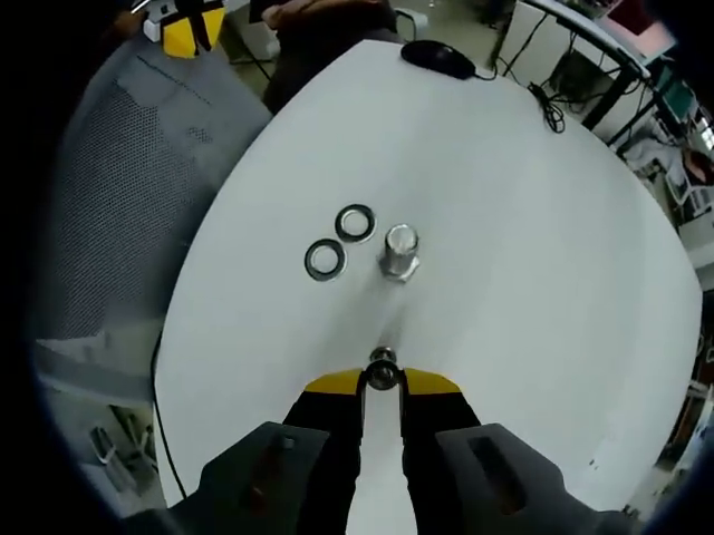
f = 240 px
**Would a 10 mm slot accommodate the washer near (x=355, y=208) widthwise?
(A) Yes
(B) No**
B

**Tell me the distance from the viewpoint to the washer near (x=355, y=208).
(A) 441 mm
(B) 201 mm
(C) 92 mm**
B

